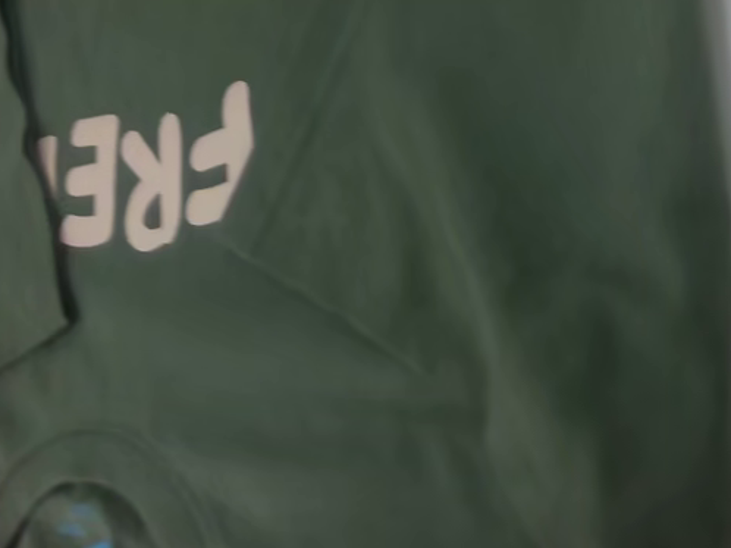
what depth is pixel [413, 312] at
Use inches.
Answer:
10 in
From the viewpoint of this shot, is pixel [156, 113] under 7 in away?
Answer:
No
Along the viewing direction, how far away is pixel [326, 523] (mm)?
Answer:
260 mm
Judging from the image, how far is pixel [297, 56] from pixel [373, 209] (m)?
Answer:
0.06 m
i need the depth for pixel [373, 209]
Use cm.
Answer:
26 cm
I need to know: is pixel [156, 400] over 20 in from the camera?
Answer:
No
